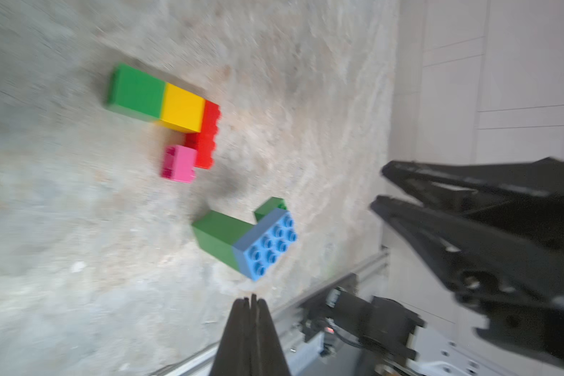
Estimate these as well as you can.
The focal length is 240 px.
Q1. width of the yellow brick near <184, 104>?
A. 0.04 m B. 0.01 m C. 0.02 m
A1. A

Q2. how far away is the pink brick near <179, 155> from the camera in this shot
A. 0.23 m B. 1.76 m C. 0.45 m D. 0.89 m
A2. A

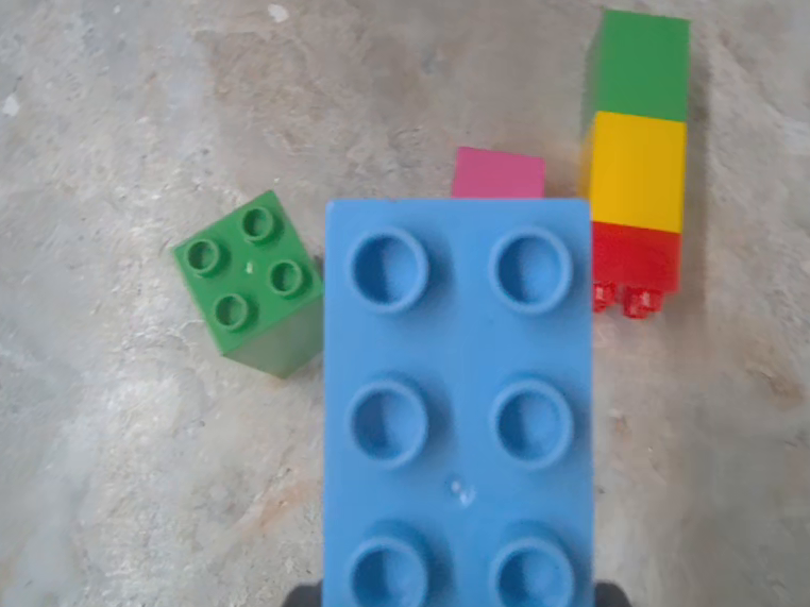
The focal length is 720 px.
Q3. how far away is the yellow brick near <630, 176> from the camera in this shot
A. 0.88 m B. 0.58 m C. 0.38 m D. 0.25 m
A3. D

